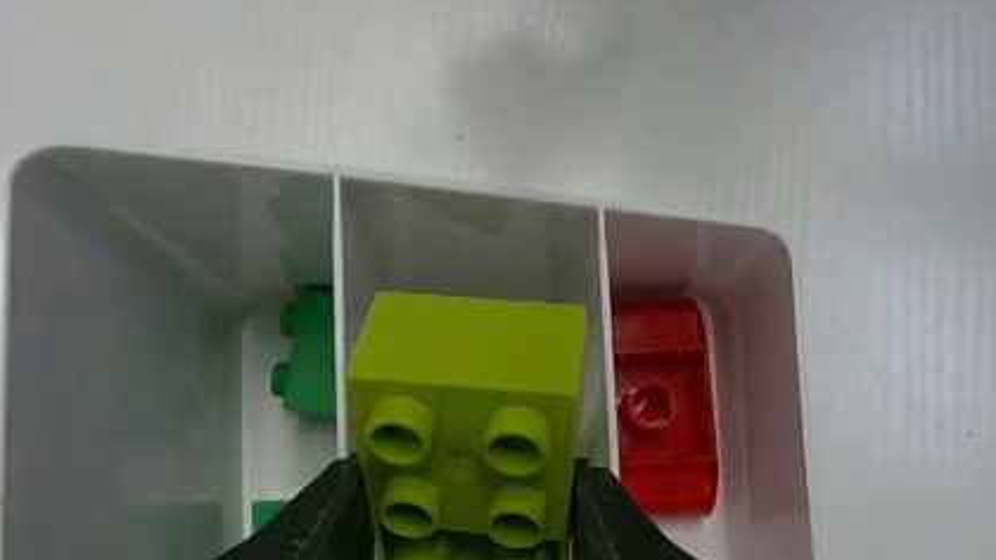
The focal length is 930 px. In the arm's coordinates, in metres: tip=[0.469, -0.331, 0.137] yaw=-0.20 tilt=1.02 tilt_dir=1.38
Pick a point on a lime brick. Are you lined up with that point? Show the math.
Lime brick: pixel (468, 397)
Spot straight below the gripper: (474, 488)
Error right in the image ≈ 0.001 m
Error up in the image ≈ 0.011 m
Image right, in the arm's axes = (cos(yaw), sin(yaw)) = (cos(-0.20), sin(-0.20)) = (0.980, -0.199)
Image up, in the arm's axes = (-sin(yaw), cos(yaw)) = (0.199, 0.980)
Move = error right × image right + error up × image up = 0.001 × (0.980, -0.199) + 0.011 × (0.199, 0.980) = (0.003, 0.011) m
Target = tip + move = (0.469, -0.331) + (0.003, 0.011) = (0.472, -0.320) m
Length of the move = √(0.003² + 0.011²) = 0.011 m
Lined up (within 0.02 m)? 0.011 < 0.02, so yes
